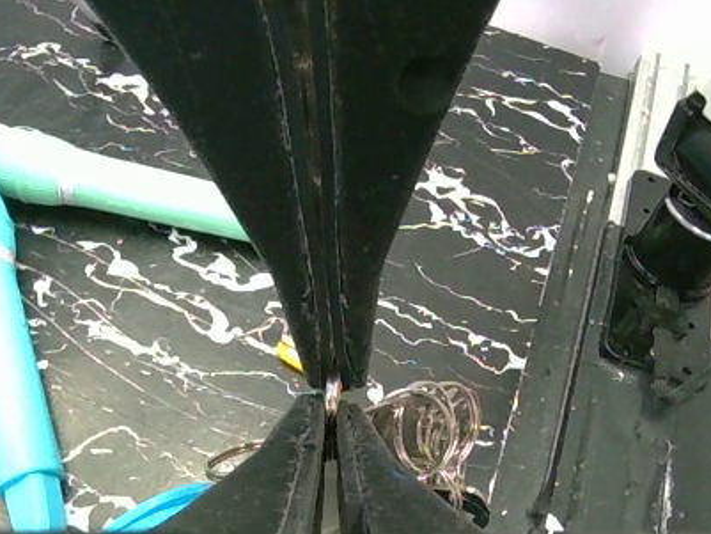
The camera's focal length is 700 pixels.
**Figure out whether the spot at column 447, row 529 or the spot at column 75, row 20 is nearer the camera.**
The spot at column 447, row 529

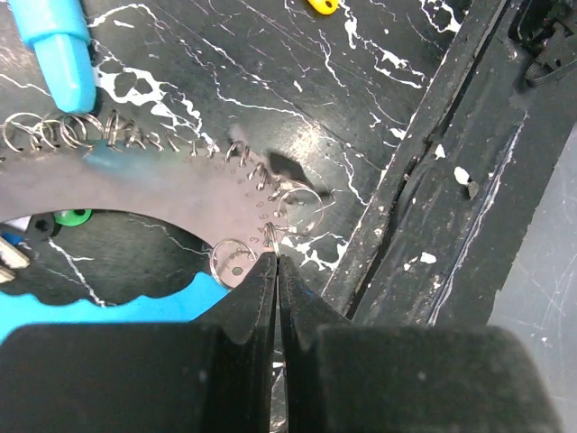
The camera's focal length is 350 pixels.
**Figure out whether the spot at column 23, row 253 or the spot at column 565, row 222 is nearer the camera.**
The spot at column 23, row 253

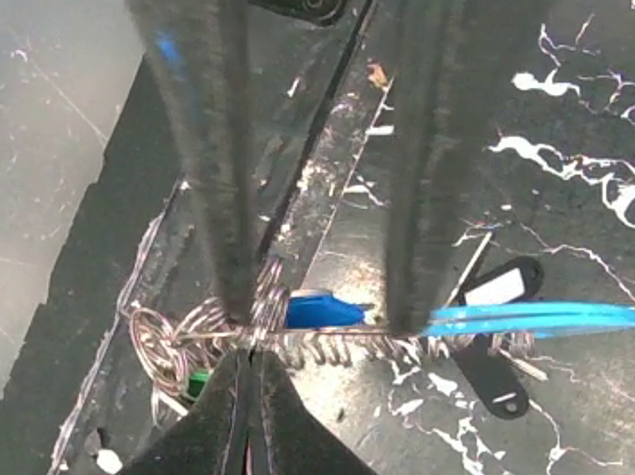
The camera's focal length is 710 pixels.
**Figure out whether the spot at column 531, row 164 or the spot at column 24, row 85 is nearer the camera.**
The spot at column 531, row 164

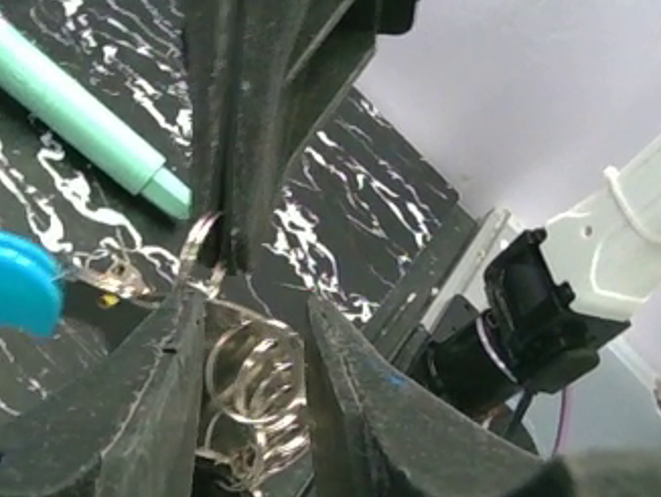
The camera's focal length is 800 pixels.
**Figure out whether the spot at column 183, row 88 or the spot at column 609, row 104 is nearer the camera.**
The spot at column 183, row 88

